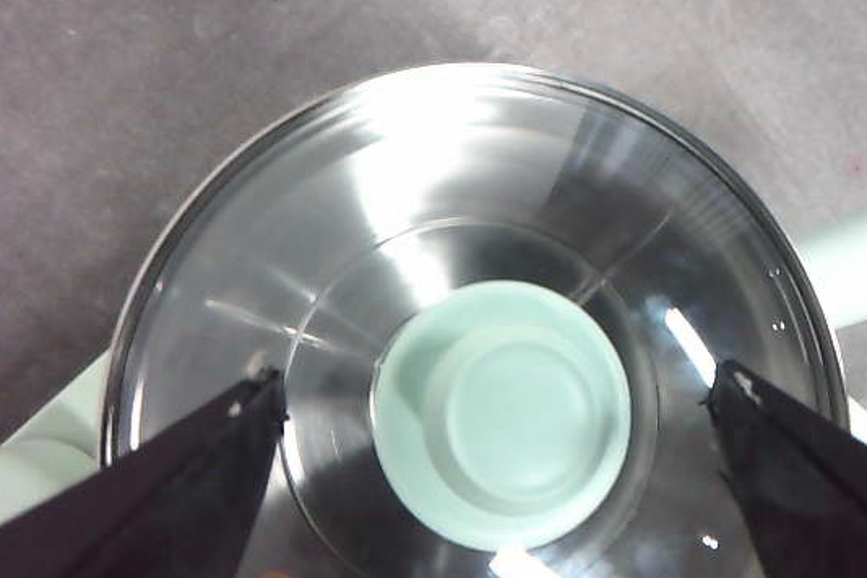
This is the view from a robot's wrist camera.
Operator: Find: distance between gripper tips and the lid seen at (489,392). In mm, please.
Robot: 5 mm
